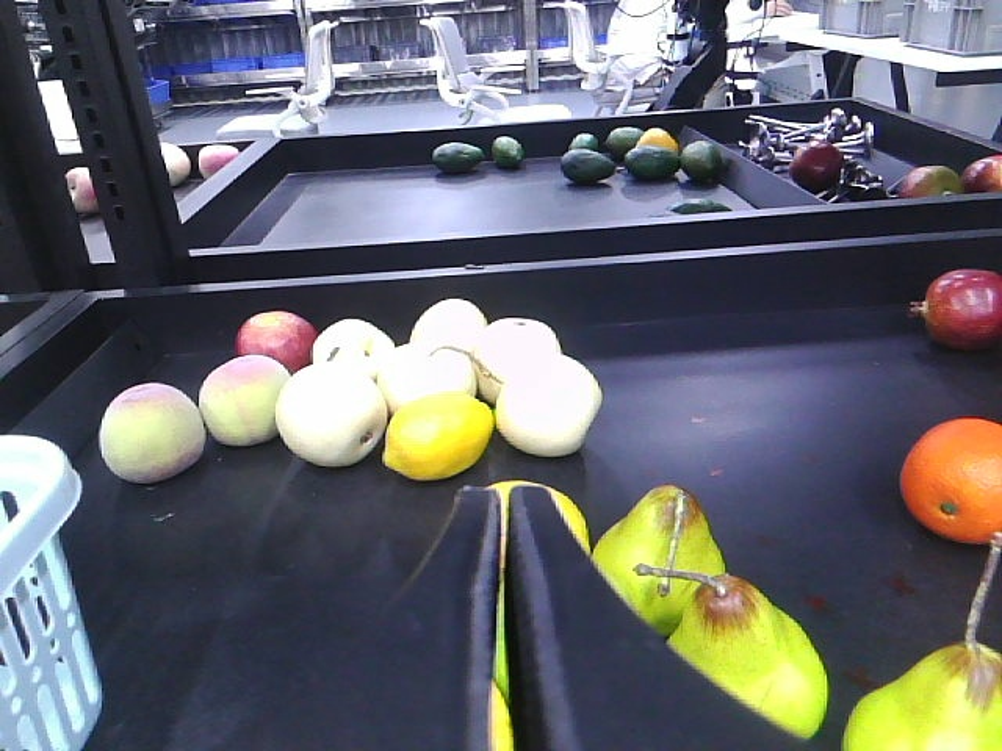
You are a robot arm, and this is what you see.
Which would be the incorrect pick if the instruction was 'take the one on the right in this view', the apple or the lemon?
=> The apple
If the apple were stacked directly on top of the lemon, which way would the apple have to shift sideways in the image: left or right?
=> Right
